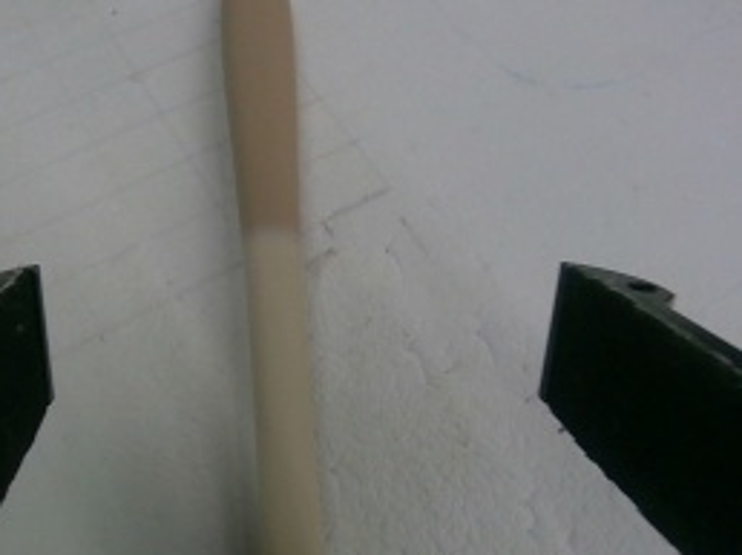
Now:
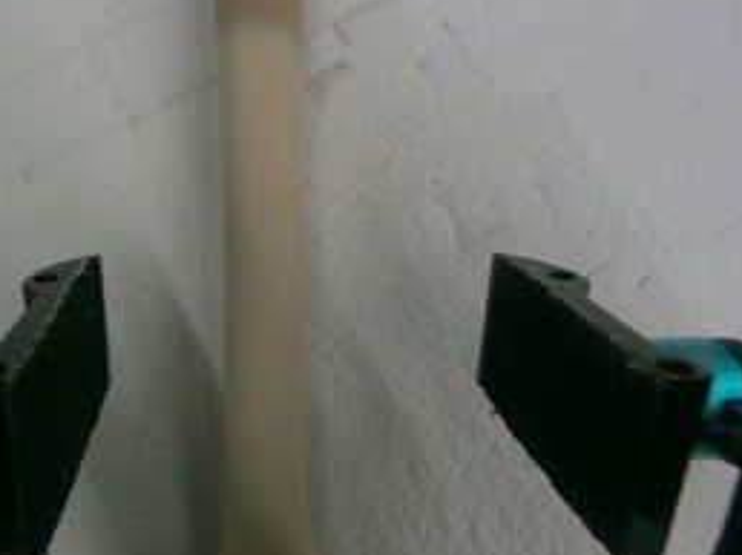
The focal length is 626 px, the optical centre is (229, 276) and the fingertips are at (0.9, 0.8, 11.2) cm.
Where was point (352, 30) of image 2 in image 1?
[336, 227]
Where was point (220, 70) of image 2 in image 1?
[243, 254]
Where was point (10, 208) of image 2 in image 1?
[88, 362]
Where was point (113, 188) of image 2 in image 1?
[165, 345]
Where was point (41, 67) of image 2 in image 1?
[111, 258]
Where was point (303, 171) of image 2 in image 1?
[307, 329]
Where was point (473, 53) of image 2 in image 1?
[424, 240]
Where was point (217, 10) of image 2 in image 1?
[238, 215]
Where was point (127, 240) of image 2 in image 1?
[179, 383]
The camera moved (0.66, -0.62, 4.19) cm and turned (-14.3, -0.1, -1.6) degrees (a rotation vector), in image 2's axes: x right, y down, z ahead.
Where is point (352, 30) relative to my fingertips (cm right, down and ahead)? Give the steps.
Same point in image 1: (336, 227)
Lens distortion: small, but the shift is too small to rely on once the turn is undone
Depth by eye ≈ 13.0 cm
Right of the camera = (x − centre x) × depth / focal length = (352 − 229) × 13.0 / 626 = 2.6 cm
Down from the camera = (y − centre y) × depth / focal length = (30 − 276) × 13.0 / 626 = -5.1 cm
Offset = (right, down, depth) − fingertips = (2.6, -5.1, 13.0) − (0.9, 0.8, 11.2) = (1.7, -5.9, 1.8) cm
Between the fingers? no
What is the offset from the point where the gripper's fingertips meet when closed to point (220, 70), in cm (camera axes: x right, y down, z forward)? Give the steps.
Same point in image 1: (243, 254)
Lens distortion: small
With the camera's turn undone = (243, 254) rotated by (14.3, 0.1, 1.6) degrees = (248, 93)
Disparity in x = 248 − 220 = 28 px
Pixels from centre = 248 − 229 = 19 px
Depth = (focal length × move right − pixels from centre × move ahead) / disparity = (626 × 0.66 − 19 × 4.19) / 28 = (413.16 − 79.61) / 28 = 333.55 / 28 = 11.9 cm
Right of the camera = (x − centre x) × depth / focal length = (220 − 229) × 11.9 / 626 = -0.2 cm
Down from the camera = (y − centre y) × depth / focal length = (70 − 276) × 11.9 / 626 = -3.9 cm
Offset = (right, down, depth) − fingertips = (-0.2, -3.9, 11.9) − (0.9, 0.8, 11.2) = (-1.1, -4.7, 0.7) cm
Between the fingers? no
